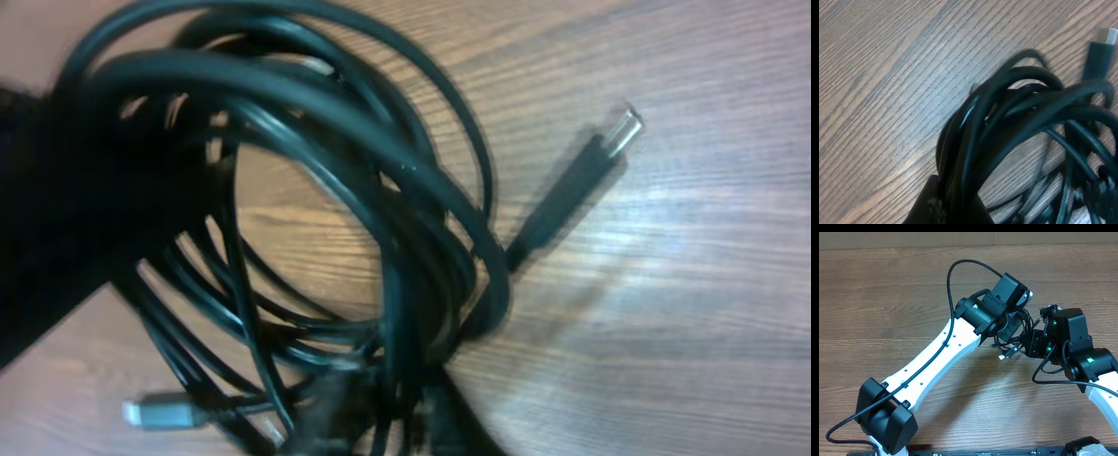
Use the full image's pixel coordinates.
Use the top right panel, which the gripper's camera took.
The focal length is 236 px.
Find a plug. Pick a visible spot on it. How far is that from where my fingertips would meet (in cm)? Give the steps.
Where the fingertips would meet: pixel (952, 188), depth: about 9.5 cm
Plug: pixel (1103, 46), depth: about 28.4 cm
Ahead = object depth - fingertip depth = 28.4 - 9.5 = 18.9 cm
Right of the fingertips: about 18.3 cm
Down from the fingertips: about -10.6 cm
Distance = sqrt(ahead^2 + right^2 + down^2) = sqrt(18.9^2 + 18.3^2 + (-10.6)^2) = 28.4 cm
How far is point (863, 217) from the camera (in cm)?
27.6
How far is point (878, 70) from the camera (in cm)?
29.2
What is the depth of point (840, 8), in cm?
30.2
